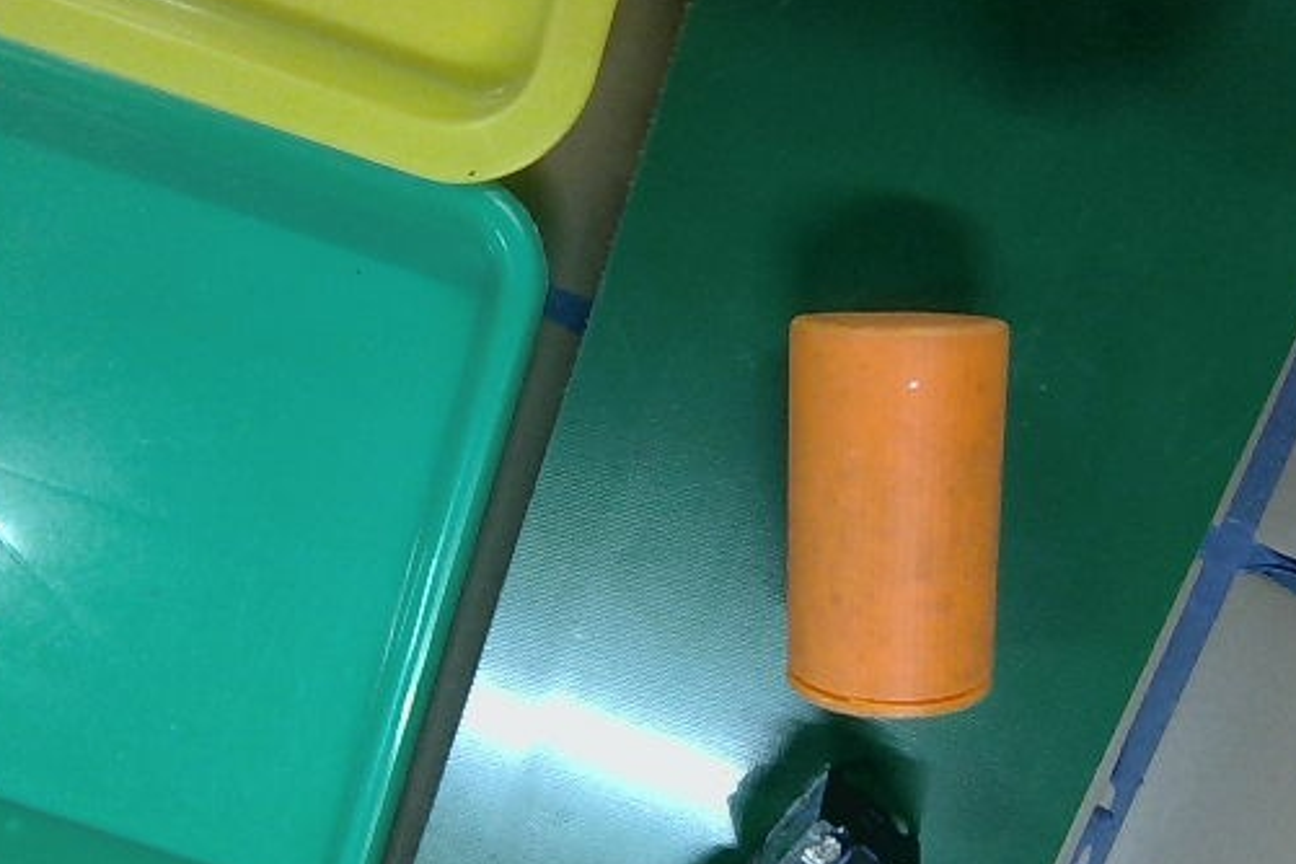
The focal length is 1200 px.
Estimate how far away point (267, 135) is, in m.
0.314
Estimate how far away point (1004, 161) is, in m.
0.259
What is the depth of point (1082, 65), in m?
0.255
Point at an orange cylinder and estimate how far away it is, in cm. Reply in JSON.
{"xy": [898, 391], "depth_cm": 22.7}
